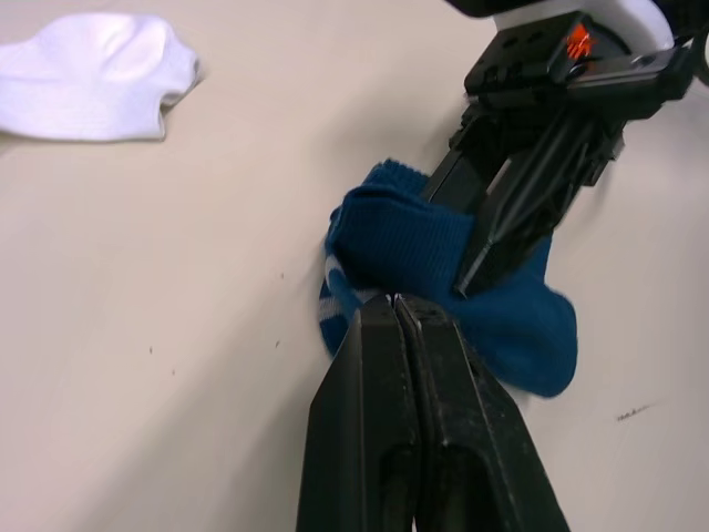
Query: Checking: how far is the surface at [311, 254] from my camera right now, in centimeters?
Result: 18.9 centimeters.
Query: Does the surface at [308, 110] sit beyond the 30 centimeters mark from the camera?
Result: No.
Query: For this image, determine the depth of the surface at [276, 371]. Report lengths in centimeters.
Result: 15.9 centimeters.
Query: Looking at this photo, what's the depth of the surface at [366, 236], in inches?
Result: 5.3 inches.
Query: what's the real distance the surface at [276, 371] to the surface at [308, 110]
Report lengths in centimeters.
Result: 15.1 centimeters.
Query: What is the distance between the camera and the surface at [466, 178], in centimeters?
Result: 16.7 centimeters.
